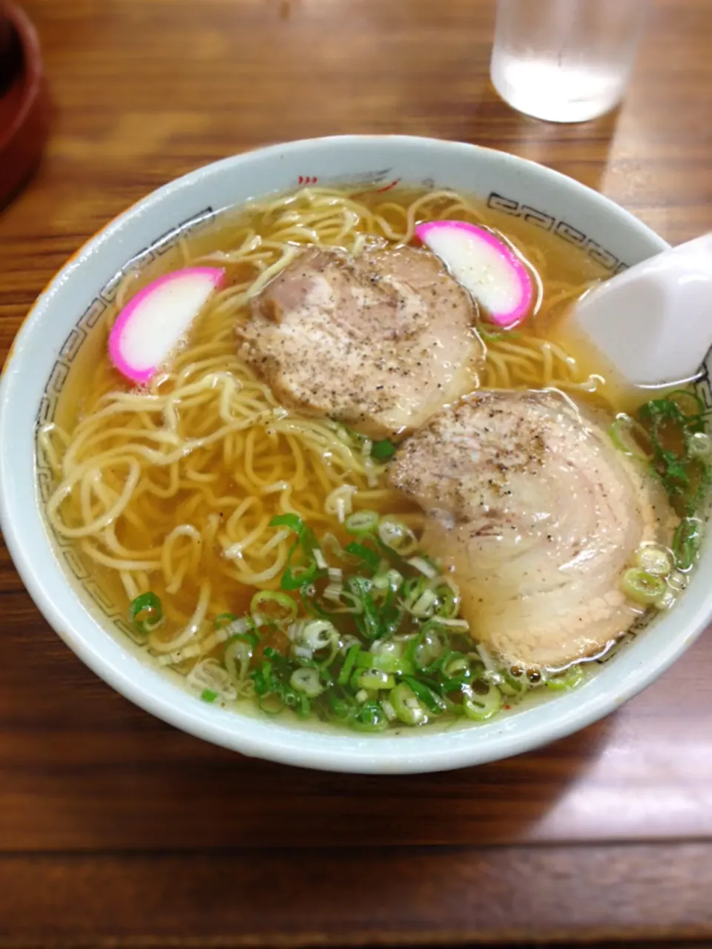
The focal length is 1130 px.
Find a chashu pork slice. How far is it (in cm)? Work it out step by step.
Location: (532, 522)
Edges: (466, 399), (603, 647)
Apparent size = sqrt((603 - 466)^2 + (647 - 399)^2) = 283 px
True size: about 7.8 cm
Depth = focal length * true size / apparent size = 1130 * 7.8 / 283 = 31.1 cm
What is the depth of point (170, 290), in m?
0.350
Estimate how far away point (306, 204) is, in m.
0.372
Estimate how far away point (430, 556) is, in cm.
31.5
